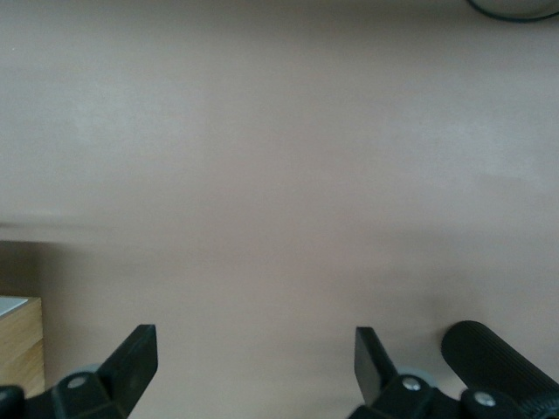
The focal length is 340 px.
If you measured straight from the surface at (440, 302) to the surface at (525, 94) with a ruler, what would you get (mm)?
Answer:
About 374 mm
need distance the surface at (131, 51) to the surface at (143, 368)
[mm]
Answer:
About 531 mm
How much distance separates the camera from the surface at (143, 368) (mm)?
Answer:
About 136 mm
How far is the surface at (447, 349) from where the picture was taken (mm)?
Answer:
About 589 mm
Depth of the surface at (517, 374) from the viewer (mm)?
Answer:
About 456 mm
